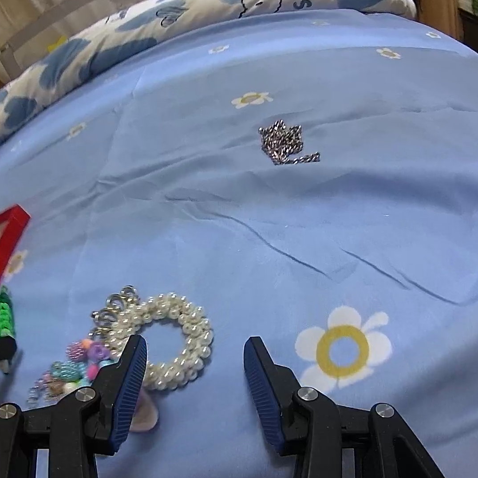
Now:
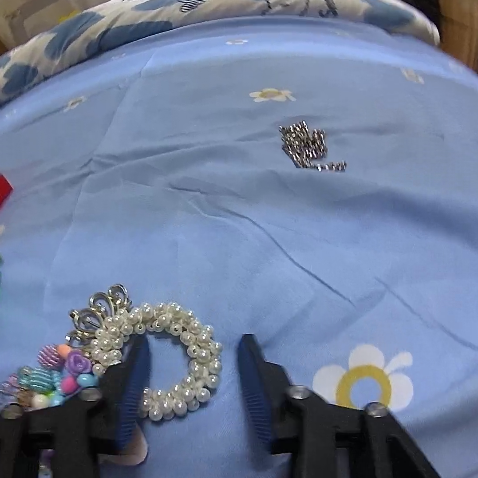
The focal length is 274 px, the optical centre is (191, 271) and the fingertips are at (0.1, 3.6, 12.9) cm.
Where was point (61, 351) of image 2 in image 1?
[85, 345]
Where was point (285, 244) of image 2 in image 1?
[265, 234]
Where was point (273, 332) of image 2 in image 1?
[259, 307]
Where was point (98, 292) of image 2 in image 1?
[113, 294]
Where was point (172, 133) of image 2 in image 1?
[165, 149]
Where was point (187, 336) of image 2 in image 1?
[182, 316]
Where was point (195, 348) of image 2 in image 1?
[188, 325]
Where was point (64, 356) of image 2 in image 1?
[87, 348]
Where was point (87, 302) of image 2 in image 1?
[104, 303]
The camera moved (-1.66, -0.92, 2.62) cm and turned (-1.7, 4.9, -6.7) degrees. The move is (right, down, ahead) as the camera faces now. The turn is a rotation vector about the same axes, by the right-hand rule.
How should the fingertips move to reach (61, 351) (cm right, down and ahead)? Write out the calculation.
In image 1: (85, 345)
Lens distortion: too large to triangulate
Estimated depth ≈ 12.7 cm
Right of the camera ≈ -6.8 cm
Down from the camera ≈ 4.2 cm
Offset = (right, down, depth) − fingertips = (-6.8, 4.2, 12.7) − (0.1, 3.6, 12.9) = (-6.9, 0.6, -0.2) cm
Is that point where the fingertips would close? no
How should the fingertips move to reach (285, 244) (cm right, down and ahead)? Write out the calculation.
In image 1: (265, 234)
Lens distortion: small
Corrected for the turn = (265, 234) rotated by (1.7, -4.9, 6.7) degrees = (245, 234)
Disparity in x = 245 − 285 = -40 px
Pixels from centre = 245 − 191 = 54 px
Depth = (focal length × move right − pixels from centre × move ahead) / disparity = (274 × (-1.66) − 54 × 2.62) / (-40) = (-454.84 − 141.48) / (-40) = -596.32 / (-40) = 14.9 cm
Right of the camera ≈ 5.3 cm
Down from the camera ≈ -1.6 cm
Offset = (right, down, depth) − fingertips = (5.3, -1.6, 14.9) − (0.1, 3.6, 12.9) = (5.2, -5.2, 2.0) cm
Is that point where the fingertips would close? no
